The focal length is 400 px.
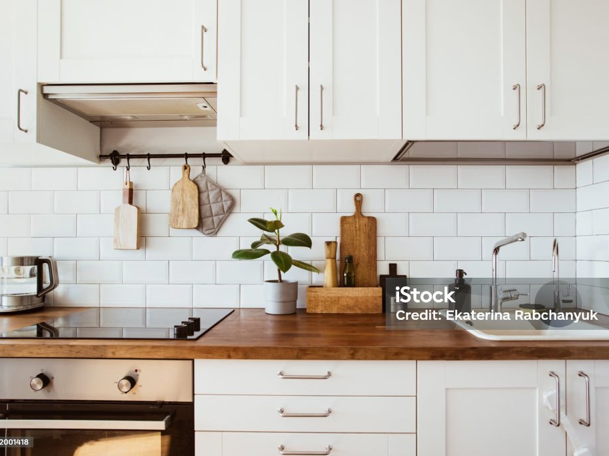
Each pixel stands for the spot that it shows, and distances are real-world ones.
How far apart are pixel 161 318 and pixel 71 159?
844mm

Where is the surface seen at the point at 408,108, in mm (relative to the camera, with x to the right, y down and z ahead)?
(379, -434, 1422)

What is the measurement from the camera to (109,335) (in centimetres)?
129

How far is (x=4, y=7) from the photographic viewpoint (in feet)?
5.11

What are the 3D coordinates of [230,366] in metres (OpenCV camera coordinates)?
(-0.22, 0.41, 1.19)

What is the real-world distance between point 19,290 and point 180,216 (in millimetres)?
758

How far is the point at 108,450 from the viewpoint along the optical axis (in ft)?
3.95

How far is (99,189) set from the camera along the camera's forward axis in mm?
1914

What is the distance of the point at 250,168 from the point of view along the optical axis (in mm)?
1875

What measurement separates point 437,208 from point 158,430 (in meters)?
1.40

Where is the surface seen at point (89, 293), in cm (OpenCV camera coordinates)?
(-101, 31, 191)

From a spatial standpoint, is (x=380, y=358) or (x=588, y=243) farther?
(x=588, y=243)

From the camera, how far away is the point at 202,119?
1805mm

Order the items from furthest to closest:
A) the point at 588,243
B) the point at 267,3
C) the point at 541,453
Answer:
1. the point at 588,243
2. the point at 267,3
3. the point at 541,453

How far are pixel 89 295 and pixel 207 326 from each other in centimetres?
80

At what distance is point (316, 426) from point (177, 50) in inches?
54.9

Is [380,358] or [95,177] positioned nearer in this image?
[380,358]

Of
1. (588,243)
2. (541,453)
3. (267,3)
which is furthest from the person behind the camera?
(588,243)

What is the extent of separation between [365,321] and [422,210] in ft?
2.02

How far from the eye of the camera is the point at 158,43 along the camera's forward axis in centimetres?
151

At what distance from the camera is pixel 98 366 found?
1213mm

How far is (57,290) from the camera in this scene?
1.91 meters
